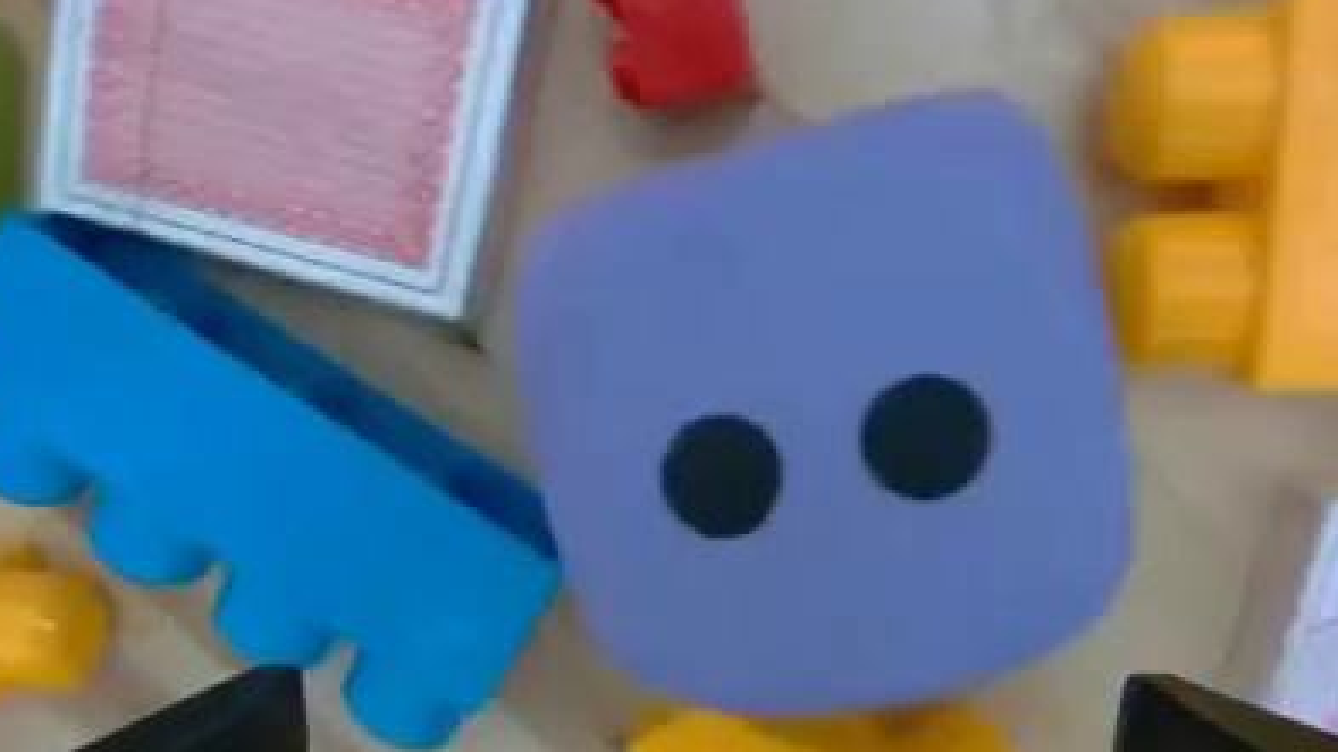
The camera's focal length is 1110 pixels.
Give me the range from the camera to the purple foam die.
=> 5.8 inches from the camera.
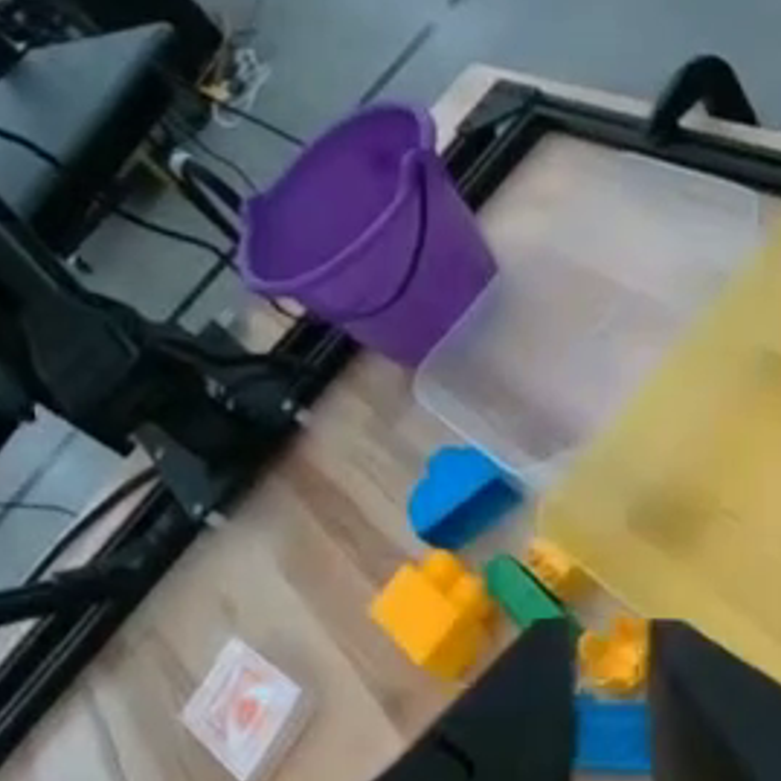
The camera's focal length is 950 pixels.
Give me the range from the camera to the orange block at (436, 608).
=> 21.2 inches from the camera.
